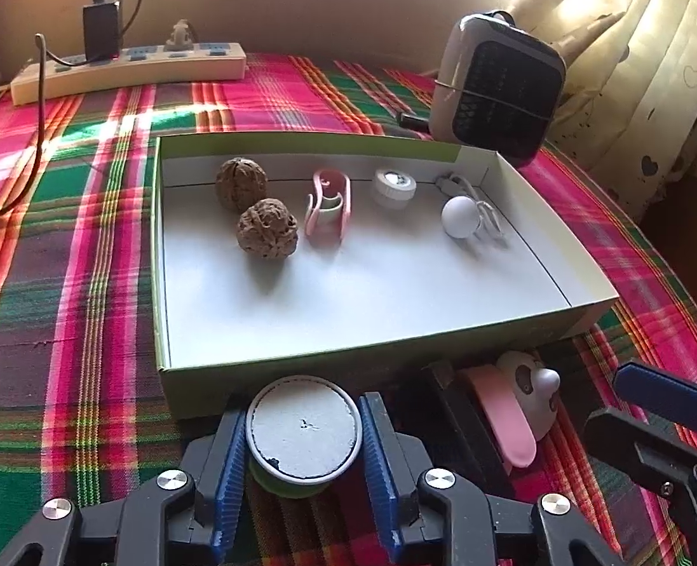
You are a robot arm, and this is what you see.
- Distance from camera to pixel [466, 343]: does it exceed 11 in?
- no
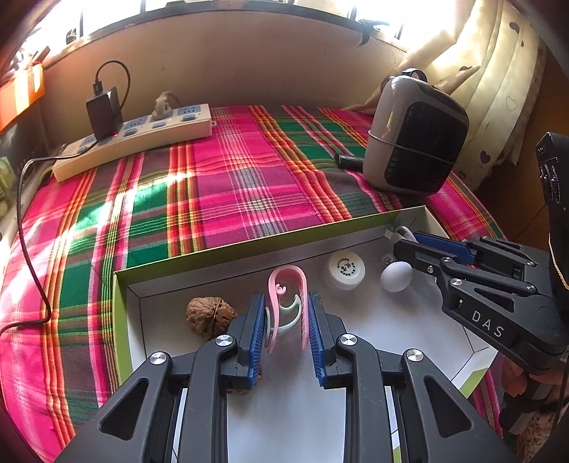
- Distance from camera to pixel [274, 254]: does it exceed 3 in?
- yes
